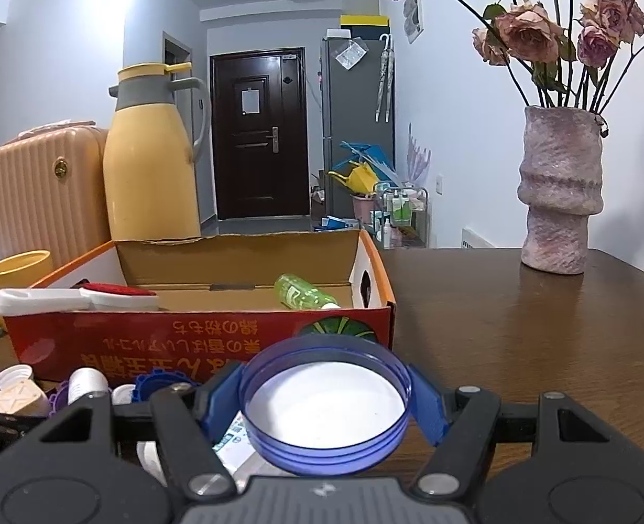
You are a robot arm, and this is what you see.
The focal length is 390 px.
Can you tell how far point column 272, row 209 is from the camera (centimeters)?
About 478.9 centimeters.
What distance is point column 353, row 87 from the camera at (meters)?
About 2.828 meters.
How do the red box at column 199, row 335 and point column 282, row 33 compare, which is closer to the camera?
The red box at column 199, row 335.
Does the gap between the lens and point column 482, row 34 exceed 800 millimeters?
No.
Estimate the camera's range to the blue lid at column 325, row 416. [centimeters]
About 11.9 centimeters.
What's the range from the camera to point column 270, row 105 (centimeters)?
About 444.6 centimeters.
